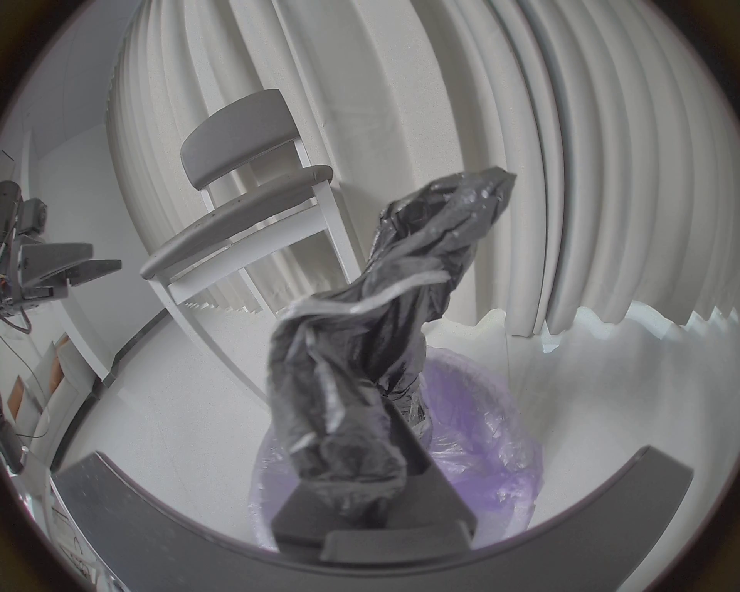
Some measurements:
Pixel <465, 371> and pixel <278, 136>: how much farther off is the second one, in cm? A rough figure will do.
around 30 cm
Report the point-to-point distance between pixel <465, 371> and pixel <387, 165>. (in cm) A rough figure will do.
around 40 cm
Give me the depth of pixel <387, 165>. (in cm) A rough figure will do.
around 37 cm
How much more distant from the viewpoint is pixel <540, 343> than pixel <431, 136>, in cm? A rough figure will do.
around 9 cm
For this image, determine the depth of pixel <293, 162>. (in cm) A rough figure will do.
around 55 cm
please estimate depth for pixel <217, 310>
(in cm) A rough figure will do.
around 122 cm
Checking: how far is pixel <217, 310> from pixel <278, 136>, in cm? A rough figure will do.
around 127 cm
